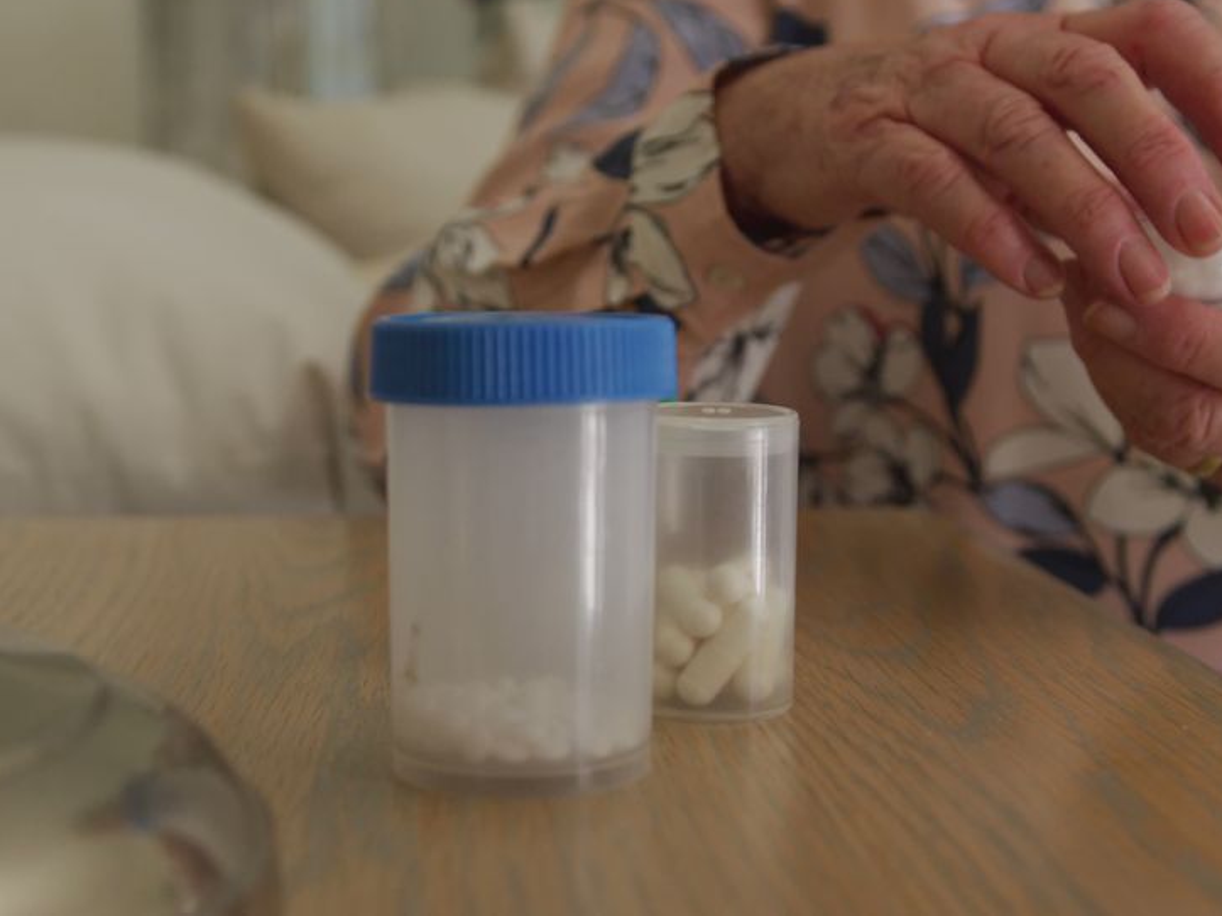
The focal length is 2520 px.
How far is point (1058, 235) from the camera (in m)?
0.64
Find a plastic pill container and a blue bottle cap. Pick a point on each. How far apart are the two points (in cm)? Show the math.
Plastic pill container: pixel (521, 545), depth ~ 52.2 cm
Blue bottle cap: pixel (521, 360), depth ~ 50.6 cm
Gap across the image ~ 3.8 cm
Depth gap = 52.2 - 50.6 = 1.6 cm
Distance = sqrt(gap across the image**2 + depth gap**2) = sqrt(3.8**2 + 1.6**2) = 4.1 cm
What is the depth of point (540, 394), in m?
0.51
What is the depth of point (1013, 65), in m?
0.67
